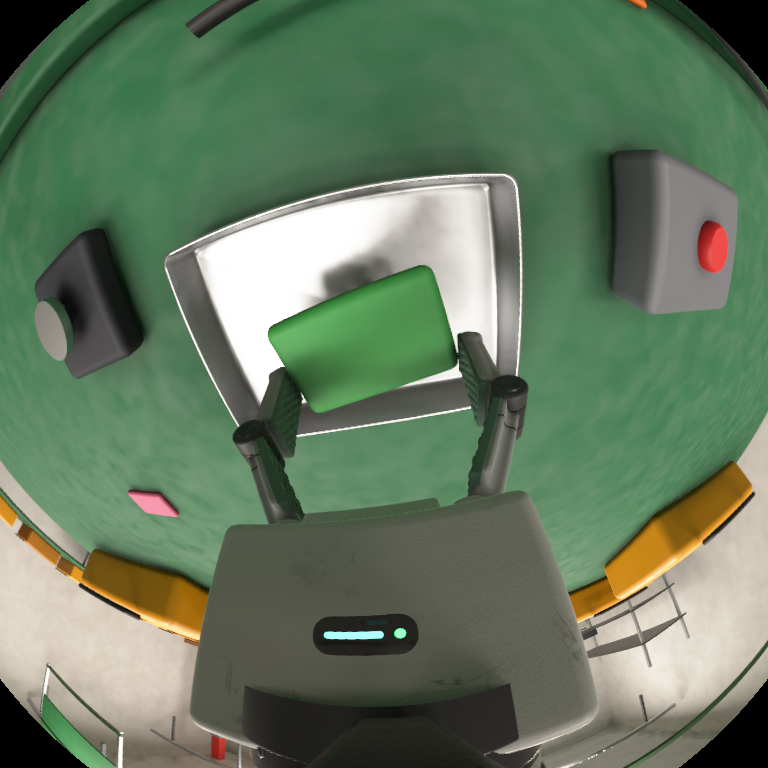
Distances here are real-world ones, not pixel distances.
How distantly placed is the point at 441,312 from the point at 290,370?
0.083 metres

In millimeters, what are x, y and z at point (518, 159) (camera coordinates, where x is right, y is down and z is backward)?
(93, -155, -145)

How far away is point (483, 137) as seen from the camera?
138mm

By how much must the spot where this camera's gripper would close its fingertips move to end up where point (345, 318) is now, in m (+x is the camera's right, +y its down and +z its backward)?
(-0.014, -0.025, 0.023)

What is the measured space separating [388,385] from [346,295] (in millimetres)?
53

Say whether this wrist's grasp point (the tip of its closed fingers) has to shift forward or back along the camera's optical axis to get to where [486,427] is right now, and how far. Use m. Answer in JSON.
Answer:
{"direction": "back", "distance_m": 0.065}

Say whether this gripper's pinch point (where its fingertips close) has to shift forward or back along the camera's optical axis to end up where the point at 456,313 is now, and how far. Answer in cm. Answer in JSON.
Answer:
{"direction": "forward", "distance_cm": 5.0}

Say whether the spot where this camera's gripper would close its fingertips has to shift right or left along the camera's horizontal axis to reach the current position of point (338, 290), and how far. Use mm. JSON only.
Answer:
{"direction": "left", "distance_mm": 27}

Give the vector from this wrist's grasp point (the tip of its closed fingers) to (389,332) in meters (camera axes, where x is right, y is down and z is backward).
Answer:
(0.007, -0.019, 0.018)

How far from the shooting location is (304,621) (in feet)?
0.134

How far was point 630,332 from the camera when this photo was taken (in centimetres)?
22.2

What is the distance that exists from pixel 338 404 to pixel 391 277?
0.076 m

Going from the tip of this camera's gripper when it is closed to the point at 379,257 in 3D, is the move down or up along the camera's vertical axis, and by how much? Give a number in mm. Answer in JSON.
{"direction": "up", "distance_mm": 79}

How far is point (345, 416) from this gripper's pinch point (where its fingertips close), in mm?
79

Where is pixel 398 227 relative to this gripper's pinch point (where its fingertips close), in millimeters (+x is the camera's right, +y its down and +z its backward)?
(14, -97, -14)

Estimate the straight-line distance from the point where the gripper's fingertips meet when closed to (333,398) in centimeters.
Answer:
2.7

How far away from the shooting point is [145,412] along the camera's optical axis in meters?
0.250

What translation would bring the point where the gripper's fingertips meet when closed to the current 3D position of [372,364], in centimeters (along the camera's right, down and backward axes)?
(-0.1, -0.4, 0.9)

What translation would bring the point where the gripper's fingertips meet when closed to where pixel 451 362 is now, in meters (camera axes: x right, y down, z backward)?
(0.040, -0.006, 0.007)

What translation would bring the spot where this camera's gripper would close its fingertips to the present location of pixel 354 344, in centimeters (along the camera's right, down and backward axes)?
(-1.0, -1.4, 1.6)
